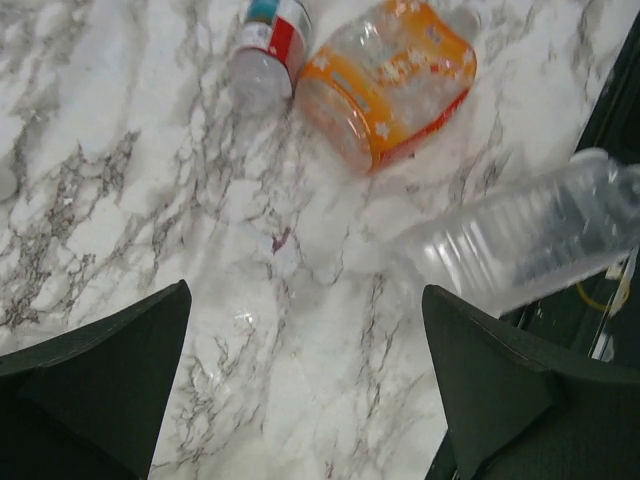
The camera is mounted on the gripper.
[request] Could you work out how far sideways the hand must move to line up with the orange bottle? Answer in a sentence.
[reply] With respect to the gripper tips, the lateral displacement of the orange bottle is 6.7 centimeters right.
